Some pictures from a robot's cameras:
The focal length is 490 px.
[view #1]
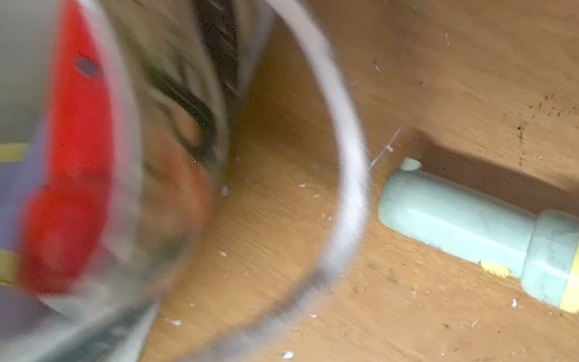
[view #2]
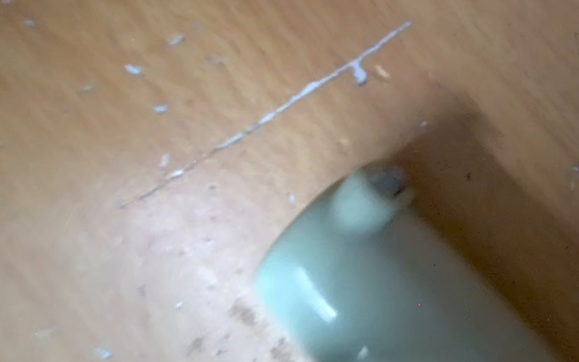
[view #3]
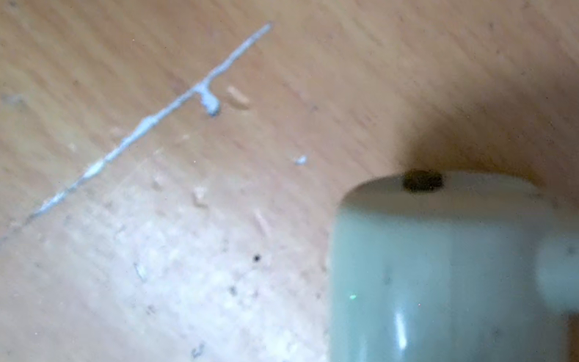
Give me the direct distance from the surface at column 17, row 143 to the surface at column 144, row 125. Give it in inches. 1.0
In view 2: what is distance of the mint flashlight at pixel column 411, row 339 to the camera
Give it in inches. 3.7
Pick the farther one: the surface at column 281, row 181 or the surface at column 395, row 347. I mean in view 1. surface at column 281, row 181
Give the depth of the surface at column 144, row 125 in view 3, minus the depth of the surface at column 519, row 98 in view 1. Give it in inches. -7.0
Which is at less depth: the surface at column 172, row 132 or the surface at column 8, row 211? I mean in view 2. surface at column 172, row 132
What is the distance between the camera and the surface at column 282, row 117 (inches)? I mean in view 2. 5.1
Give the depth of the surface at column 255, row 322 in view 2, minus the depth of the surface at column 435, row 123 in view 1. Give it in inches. -6.2
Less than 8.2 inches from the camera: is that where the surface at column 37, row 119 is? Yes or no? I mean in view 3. Yes.
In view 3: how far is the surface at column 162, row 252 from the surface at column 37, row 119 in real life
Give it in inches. 1.3
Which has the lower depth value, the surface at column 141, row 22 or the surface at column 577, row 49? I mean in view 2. surface at column 577, row 49
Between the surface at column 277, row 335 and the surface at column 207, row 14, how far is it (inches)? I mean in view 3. 2.3
